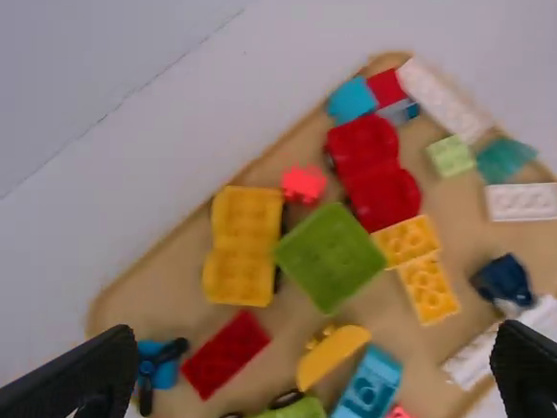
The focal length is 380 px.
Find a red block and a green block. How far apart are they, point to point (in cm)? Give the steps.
Red block: at (233, 347), depth ≈ 28.5 cm
Green block: at (329, 254), depth ≈ 28.3 cm
Gap in the image plane ≈ 10.2 cm
Depth gap = 28.5 − 28.3 = 0.2 cm
Distance = √(gap in the image plane² + depth gap²) = √(10.2² + 0.2²) = 10.2 cm
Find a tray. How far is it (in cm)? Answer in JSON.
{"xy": [156, 297], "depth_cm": 31.8}
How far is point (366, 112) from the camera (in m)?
0.333
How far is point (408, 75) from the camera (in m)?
0.357
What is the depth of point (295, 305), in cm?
31.5
